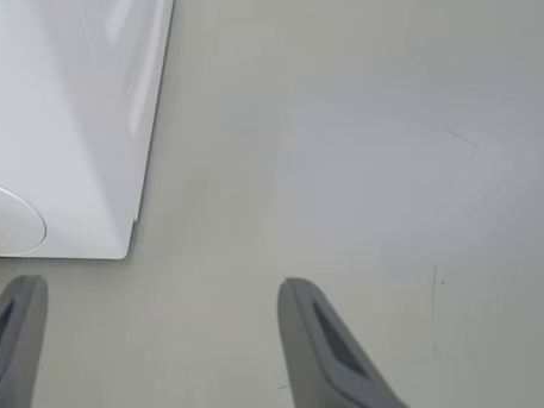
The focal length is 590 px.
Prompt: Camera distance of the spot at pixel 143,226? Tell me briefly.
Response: Looks like 50.0 centimeters.

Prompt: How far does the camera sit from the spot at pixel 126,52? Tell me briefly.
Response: The depth is 44.4 centimeters.

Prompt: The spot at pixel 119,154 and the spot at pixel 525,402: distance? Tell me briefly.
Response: Looks like 32.2 centimeters.

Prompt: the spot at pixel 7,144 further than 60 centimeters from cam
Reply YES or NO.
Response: NO

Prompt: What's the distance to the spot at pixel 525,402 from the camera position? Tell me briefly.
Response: It's about 42.5 centimeters away.

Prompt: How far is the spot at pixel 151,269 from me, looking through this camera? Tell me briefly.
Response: Its depth is about 47.5 centimeters.

